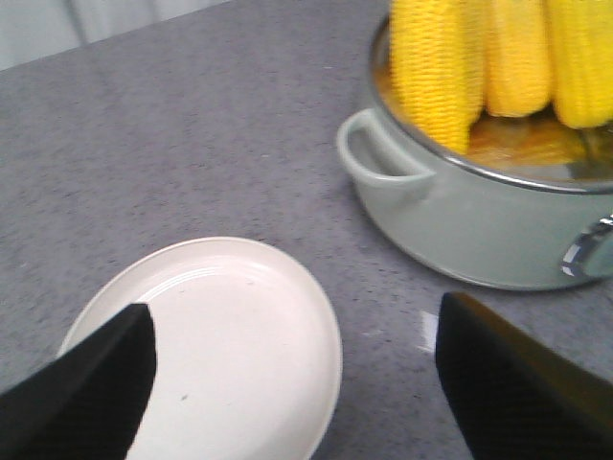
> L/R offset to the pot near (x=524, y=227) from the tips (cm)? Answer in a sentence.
The arm's lateral step to align the jaws with the pot near (x=524, y=227) is 13.6 cm to the right.
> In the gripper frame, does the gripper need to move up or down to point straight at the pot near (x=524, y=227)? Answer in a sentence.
To aim directly at the pot near (x=524, y=227), the end effector must shift, in its own frame, down.
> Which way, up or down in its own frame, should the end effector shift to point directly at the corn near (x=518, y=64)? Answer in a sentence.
For pointing at the corn near (x=518, y=64), the required vertical shift in the tool frame is up.
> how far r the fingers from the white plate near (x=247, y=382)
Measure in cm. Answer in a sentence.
Right now, the white plate near (x=247, y=382) is 22.7 cm from the gripper tips.
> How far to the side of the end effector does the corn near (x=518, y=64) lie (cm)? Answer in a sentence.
The left-right offset of the corn near (x=518, y=64) with respect to the end effector is 17.0 cm to the right.
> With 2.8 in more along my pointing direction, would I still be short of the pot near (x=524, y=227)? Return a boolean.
true
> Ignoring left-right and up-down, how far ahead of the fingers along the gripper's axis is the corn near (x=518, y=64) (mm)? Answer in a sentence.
The forward offset of the corn near (x=518, y=64) from the gripper's fingertips along the approach axis is 269 mm.
